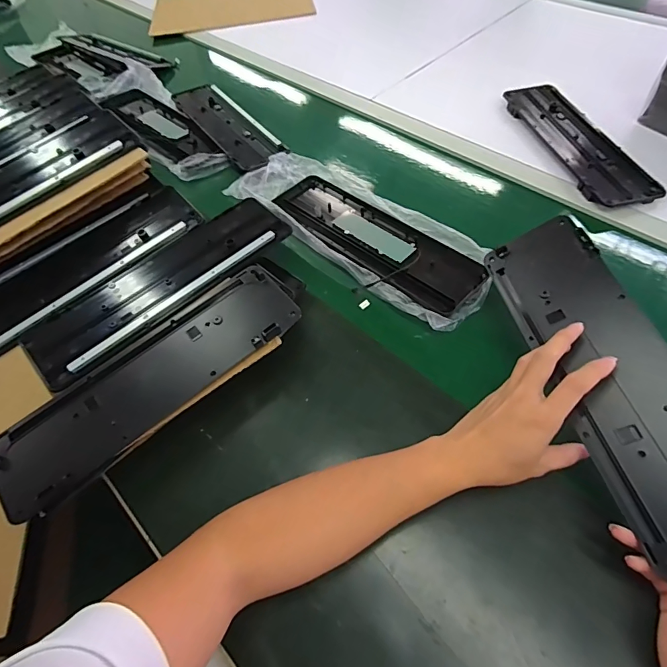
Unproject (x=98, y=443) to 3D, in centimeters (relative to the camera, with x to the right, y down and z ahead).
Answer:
(-24.2, 11.3, 43.5)

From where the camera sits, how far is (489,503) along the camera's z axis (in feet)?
1.379

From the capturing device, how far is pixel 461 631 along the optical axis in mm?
367

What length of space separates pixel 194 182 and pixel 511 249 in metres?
0.564

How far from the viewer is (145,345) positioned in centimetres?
49.4

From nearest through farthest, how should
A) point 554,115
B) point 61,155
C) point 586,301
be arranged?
point 586,301, point 61,155, point 554,115

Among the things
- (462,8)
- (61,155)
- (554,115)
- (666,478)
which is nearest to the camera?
(666,478)

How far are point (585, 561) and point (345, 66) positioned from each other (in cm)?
139.7

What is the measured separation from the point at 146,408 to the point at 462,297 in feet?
1.369

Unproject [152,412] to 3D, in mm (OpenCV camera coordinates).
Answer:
(-192, 84, 450)

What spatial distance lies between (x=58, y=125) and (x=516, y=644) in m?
0.882

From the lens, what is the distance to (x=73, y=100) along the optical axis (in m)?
0.694

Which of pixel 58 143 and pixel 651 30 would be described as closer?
pixel 58 143

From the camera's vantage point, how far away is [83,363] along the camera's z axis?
1.593 feet

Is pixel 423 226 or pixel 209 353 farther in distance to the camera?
pixel 423 226

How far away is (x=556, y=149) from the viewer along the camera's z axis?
72.6 centimetres

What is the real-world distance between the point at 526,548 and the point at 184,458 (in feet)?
1.190

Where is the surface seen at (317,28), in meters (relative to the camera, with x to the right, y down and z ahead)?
(-0.048, -0.927, 1.287)

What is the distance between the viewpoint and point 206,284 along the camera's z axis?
54.2cm

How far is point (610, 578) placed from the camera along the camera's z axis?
380 millimetres

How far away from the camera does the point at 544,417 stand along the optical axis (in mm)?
383

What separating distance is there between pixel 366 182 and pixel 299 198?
124 mm

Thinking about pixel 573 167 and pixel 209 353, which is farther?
pixel 573 167
